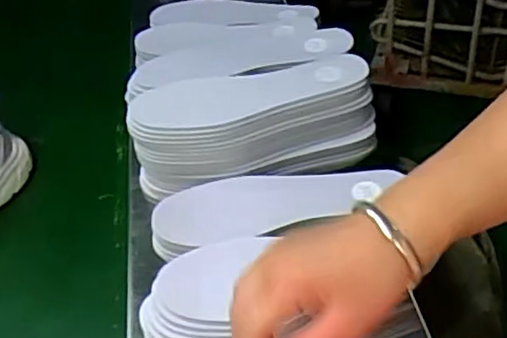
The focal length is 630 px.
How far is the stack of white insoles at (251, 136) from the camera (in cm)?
62.9
